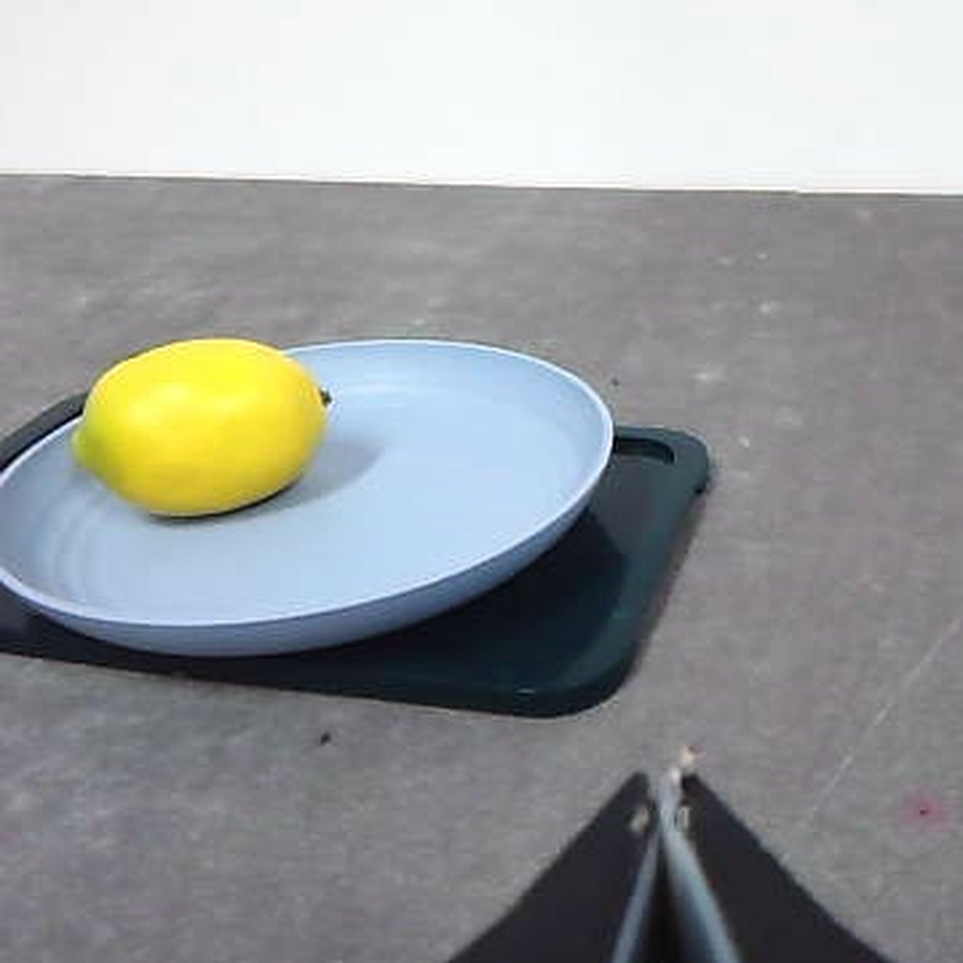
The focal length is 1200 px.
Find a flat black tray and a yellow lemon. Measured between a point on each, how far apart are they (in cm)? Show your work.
Flat black tray: pixel (560, 635), depth ≈ 35.6 cm
Yellow lemon: pixel (207, 423), depth ≈ 38.4 cm
Offset across the image ≈ 13.2 cm
Depth offset = 38.4 - 35.6 = 2.8 cm
Straight-line distance = √(offset across the image² + depth offset²) = √(13.2² + 2.8²) = 13.5 cm
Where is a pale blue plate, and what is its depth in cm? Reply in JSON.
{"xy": [442, 493], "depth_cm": 41.8}
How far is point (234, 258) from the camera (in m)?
0.67
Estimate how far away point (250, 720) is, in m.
0.34
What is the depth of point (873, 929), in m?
0.27
